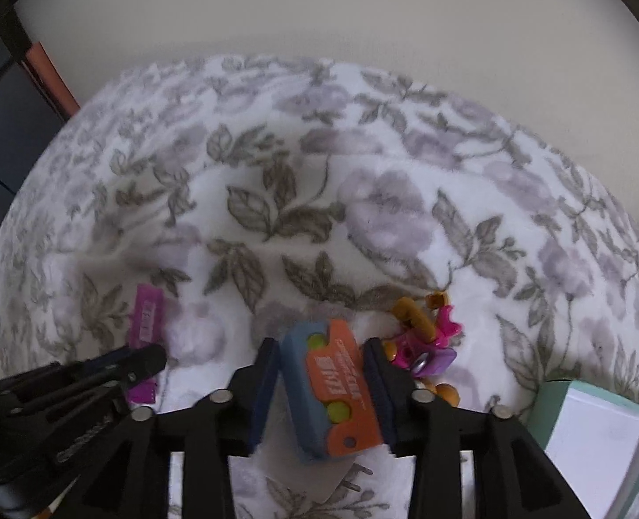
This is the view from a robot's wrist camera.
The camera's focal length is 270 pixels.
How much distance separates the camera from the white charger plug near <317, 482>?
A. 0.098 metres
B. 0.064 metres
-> A. 0.098 metres
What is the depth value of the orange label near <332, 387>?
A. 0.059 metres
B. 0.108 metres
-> B. 0.108 metres
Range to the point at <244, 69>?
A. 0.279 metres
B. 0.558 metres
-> A. 0.279 metres
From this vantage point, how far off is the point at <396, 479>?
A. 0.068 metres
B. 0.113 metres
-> B. 0.113 metres
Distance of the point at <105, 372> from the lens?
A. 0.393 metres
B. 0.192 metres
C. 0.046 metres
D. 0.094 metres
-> D. 0.094 metres
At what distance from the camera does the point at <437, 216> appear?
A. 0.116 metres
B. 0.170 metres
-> B. 0.170 metres
